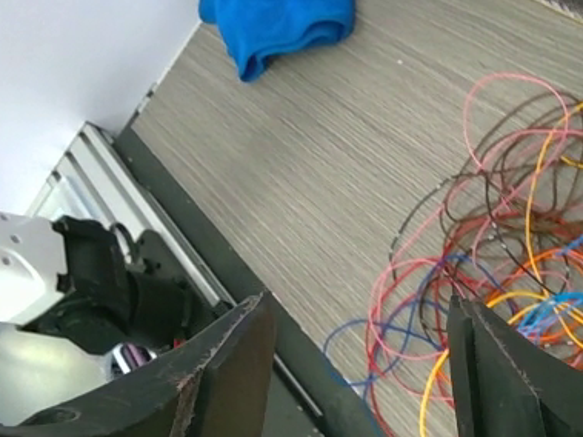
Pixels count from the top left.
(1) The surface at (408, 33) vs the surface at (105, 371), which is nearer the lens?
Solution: surface at (408, 33)
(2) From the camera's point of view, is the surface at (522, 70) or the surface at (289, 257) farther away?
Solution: surface at (289, 257)
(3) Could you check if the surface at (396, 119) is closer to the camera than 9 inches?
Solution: no
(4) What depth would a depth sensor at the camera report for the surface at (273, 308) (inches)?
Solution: 20.2
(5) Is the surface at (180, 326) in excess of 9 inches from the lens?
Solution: yes
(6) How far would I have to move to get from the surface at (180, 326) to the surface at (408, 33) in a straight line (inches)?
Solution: 12.5
